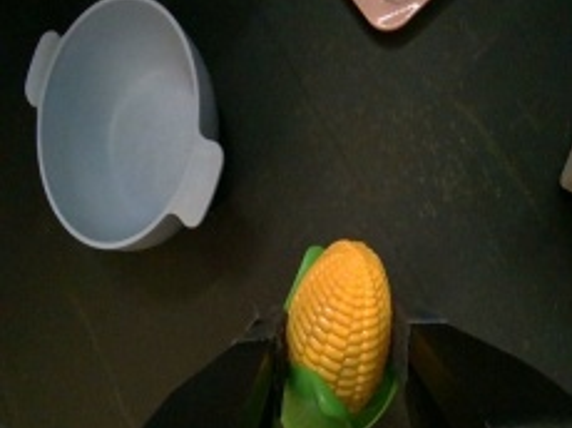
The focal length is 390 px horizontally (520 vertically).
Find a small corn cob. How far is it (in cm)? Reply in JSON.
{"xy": [339, 324], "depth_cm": 11.9}
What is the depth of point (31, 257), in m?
0.364
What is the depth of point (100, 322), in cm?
33.5
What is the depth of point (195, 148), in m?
0.256
